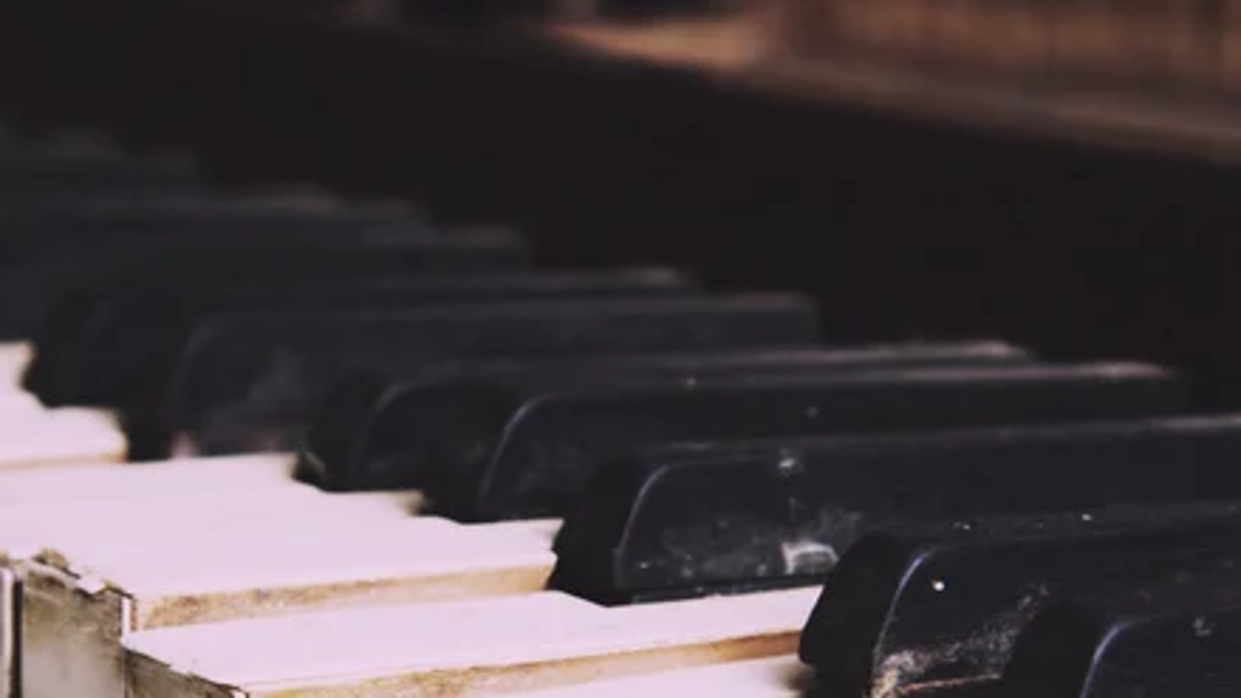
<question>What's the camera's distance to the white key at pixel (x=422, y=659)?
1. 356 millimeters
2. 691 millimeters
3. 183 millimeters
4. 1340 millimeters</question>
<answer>1. 356 millimeters</answer>
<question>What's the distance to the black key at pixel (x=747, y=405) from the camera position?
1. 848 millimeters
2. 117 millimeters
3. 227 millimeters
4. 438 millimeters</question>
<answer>4. 438 millimeters</answer>
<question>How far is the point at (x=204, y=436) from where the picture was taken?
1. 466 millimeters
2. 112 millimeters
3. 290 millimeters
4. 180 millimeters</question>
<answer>1. 466 millimeters</answer>
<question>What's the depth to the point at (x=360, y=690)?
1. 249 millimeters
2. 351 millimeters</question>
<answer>2. 351 millimeters</answer>
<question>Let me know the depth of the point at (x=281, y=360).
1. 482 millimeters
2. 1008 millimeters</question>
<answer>1. 482 millimeters</answer>
